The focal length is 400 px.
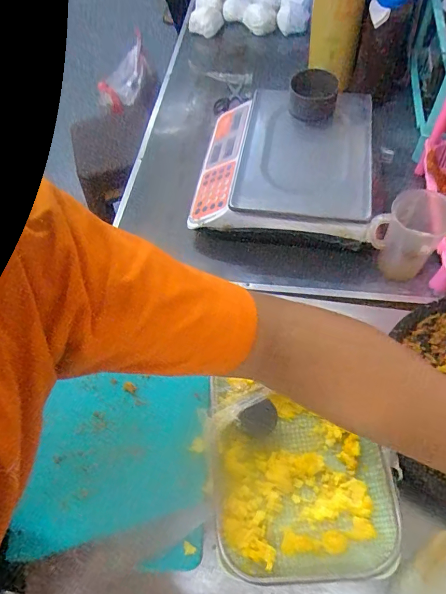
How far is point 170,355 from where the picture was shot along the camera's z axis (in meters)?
0.286

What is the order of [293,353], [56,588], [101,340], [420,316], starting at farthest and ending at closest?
[420,316] > [56,588] > [293,353] > [101,340]

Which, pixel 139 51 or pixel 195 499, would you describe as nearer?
pixel 195 499

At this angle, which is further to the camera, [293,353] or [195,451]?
[195,451]

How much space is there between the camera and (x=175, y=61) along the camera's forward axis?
1001mm

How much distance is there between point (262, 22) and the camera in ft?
3.355

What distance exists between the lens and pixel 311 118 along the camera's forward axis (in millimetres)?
723

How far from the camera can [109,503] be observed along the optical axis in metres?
0.521

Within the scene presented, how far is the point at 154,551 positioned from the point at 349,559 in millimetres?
236

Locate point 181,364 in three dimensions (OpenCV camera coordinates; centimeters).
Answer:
(-3.1, 4.9, 29.2)

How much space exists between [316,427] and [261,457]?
0.088 metres

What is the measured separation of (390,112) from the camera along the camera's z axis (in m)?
0.836

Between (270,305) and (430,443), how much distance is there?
15.3cm

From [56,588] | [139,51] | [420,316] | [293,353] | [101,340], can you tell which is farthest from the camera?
[139,51]

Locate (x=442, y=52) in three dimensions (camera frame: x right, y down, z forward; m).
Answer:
(0.370, -0.413, 0.674)

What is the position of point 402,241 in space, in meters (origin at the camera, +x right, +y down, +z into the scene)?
(0.278, -0.086, 0.618)

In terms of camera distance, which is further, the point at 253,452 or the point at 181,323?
the point at 253,452

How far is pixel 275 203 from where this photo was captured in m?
0.730

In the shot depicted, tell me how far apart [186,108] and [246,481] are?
2.886ft

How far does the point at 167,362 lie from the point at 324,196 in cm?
51.3

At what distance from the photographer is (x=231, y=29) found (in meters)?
1.081

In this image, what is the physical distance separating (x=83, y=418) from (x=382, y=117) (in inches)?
31.66

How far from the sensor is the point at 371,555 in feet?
1.553
